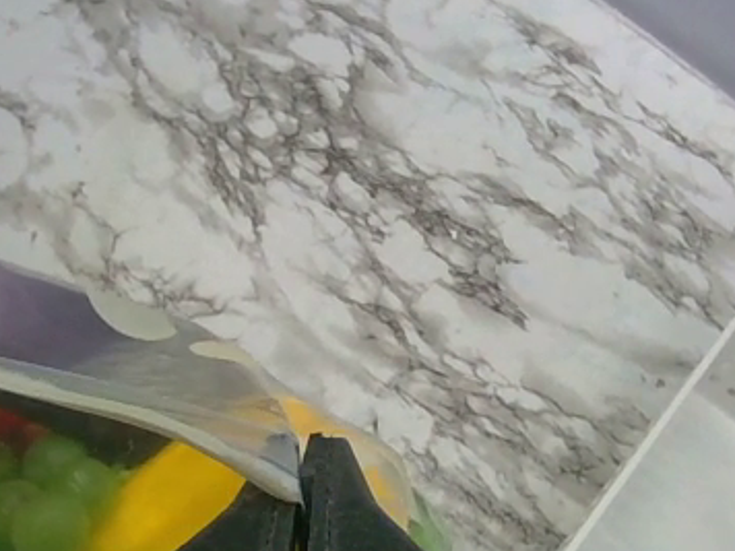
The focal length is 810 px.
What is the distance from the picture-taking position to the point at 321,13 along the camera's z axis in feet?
2.38

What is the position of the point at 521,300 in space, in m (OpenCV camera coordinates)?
(0.113, 0.019, 0.599)

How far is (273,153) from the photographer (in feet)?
2.09

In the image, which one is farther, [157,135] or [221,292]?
[157,135]

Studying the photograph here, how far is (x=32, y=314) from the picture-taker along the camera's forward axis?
212 millimetres

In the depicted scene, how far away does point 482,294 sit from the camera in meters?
0.60

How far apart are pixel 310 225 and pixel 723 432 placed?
1.082ft

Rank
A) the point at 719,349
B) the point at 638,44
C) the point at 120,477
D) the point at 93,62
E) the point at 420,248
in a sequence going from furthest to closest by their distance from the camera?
the point at 638,44, the point at 93,62, the point at 420,248, the point at 719,349, the point at 120,477

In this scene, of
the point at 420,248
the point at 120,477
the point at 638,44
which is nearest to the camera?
the point at 120,477

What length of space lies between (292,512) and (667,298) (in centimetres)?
57.0

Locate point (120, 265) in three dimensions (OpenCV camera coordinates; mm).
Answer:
(-173, -7, 565)

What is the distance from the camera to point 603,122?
0.71m

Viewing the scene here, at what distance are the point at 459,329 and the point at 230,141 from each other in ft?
0.75

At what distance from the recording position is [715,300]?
62.6 cm

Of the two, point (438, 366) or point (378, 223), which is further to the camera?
point (378, 223)

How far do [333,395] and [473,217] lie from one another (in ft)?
0.61

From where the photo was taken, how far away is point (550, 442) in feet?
1.78

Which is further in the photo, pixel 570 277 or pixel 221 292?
pixel 570 277

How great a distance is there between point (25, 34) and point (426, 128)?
33.2 centimetres

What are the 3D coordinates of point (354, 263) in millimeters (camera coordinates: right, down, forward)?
(-10, -8, 594)

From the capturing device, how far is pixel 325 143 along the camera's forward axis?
649mm

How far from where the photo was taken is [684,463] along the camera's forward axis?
54.6 cm

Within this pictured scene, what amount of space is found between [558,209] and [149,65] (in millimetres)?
347
